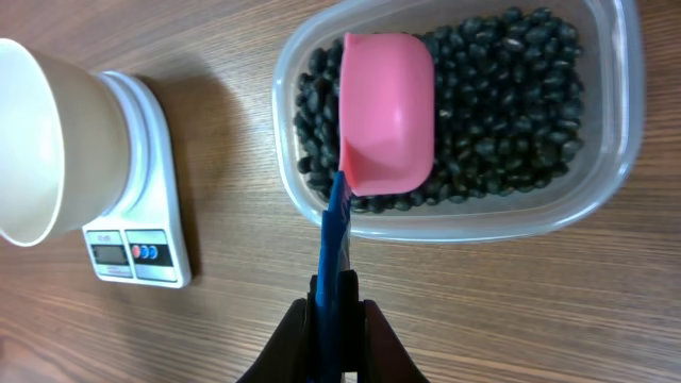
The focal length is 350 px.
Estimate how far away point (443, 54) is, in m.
0.177
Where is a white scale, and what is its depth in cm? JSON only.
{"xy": [133, 235], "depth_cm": 34.9}
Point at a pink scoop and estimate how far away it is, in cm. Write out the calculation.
Pixel: (386, 68)
Endpoints: (387, 34), (387, 193)
Span in pixels = 193 - 34 = 159 px
Real span: about 6.6 cm
Distance = focal length * real span / span in pixels = 350 * 6.6 / 159 = 14.5 cm
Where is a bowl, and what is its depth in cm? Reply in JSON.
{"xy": [65, 147], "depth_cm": 24.3}
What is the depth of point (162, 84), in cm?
33.8
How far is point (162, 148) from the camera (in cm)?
32.0
